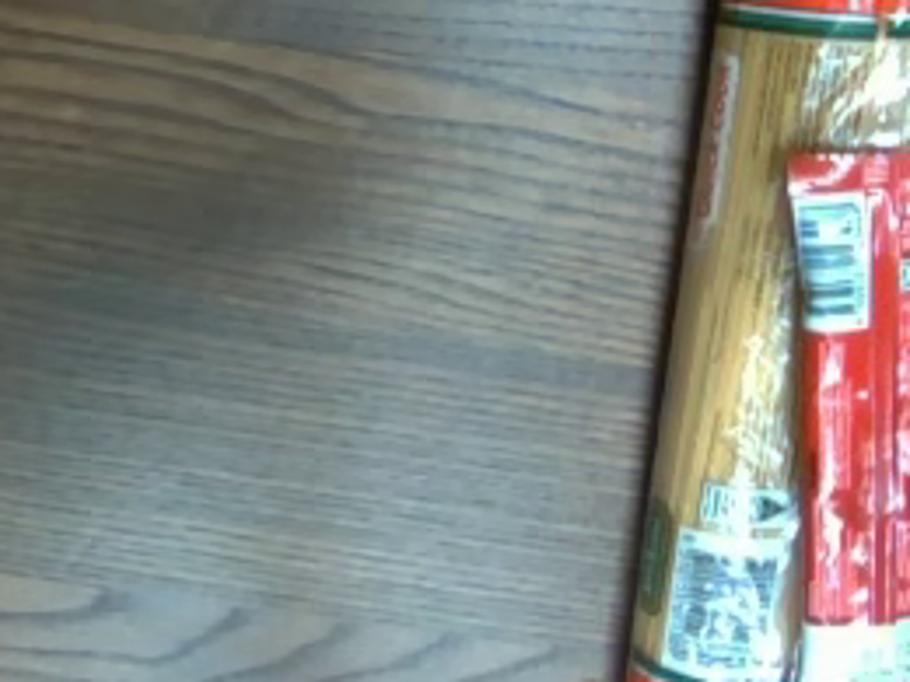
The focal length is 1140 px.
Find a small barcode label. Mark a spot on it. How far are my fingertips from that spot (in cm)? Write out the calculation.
Where the fingertips would meet: at (309, 616), depth: about 9.5 cm
Small barcode label: at (831, 211), depth: about 27.0 cm
Ahead = object depth - fingertip depth = 27.0 - 9.5 = 17.5 cm
Right of the fingertips: about 12.2 cm
Down from the fingertips: about -3.4 cm
Distance = sqrt(ahead^2 + right^2 + down^2) = sqrt(17.5^2 + 12.2^2 + (-3.4)^2) = 21.6 cm
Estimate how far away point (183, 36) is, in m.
0.286
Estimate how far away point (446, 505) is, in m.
0.321
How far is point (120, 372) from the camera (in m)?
0.309
